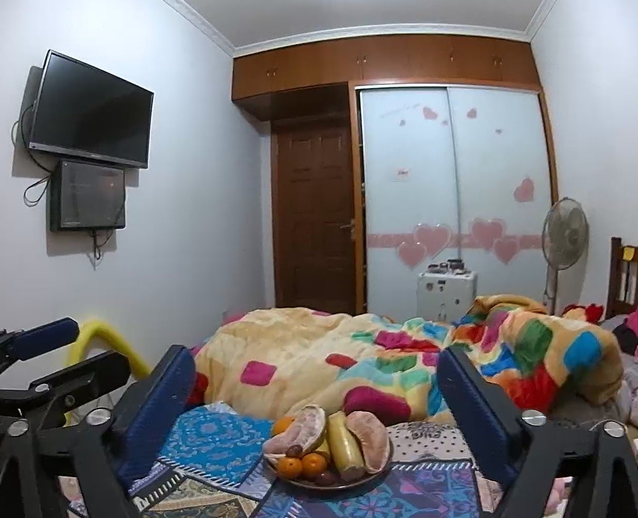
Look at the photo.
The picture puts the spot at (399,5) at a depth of 1.76 meters.
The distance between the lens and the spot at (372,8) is 1.82 meters.
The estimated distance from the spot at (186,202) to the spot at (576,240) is 2.45 meters.
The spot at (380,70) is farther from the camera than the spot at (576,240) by 0.68 meters.
